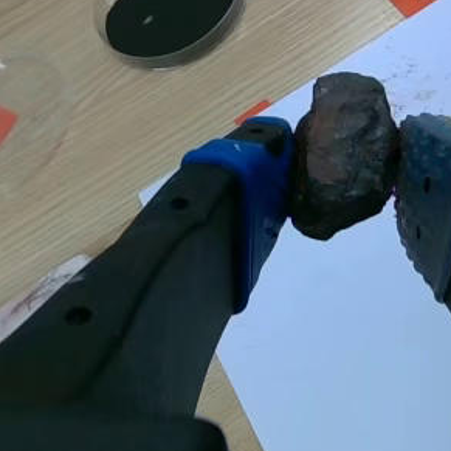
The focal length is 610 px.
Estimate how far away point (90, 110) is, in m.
0.333
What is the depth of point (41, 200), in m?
0.315
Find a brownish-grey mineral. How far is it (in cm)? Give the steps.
Position in the image: (349, 134)
Edge pixels: (340, 230), (352, 74)
Size in pixels = √((352 − 340)² + (230 − 74)²) = 156 px
Actual size ≈ 3.4 cm
Distance from the camera = focal length × actual size ÷ size in pixels = 610 × 3.4 ÷ 156 = 13.3 cm
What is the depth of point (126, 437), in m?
0.051
